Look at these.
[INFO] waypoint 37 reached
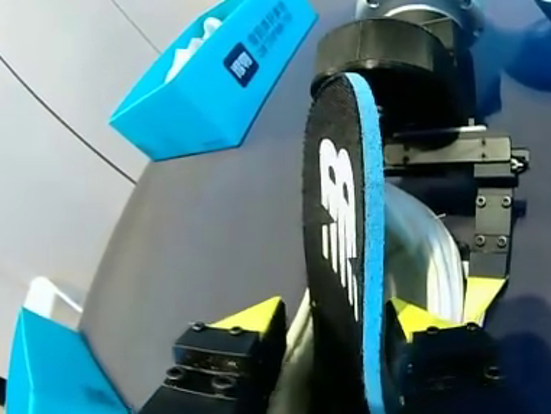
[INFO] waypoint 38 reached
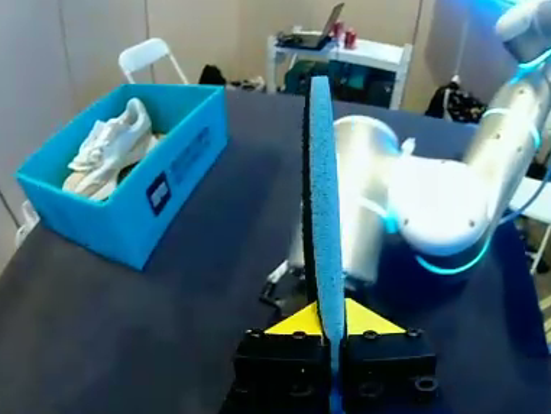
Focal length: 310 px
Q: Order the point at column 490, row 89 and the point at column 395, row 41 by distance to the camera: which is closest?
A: the point at column 490, row 89
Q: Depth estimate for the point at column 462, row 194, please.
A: 25.1 cm
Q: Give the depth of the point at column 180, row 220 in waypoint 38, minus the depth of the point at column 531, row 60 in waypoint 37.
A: 32.3 cm
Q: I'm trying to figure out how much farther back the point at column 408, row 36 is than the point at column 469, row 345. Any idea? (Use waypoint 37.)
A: 3.6 cm
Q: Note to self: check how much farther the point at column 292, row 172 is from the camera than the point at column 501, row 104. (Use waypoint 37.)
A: 12.5 cm
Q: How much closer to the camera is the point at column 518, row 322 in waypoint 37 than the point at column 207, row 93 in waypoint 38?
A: 47.7 cm
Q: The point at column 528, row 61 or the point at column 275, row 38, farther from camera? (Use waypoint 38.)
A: the point at column 275, row 38
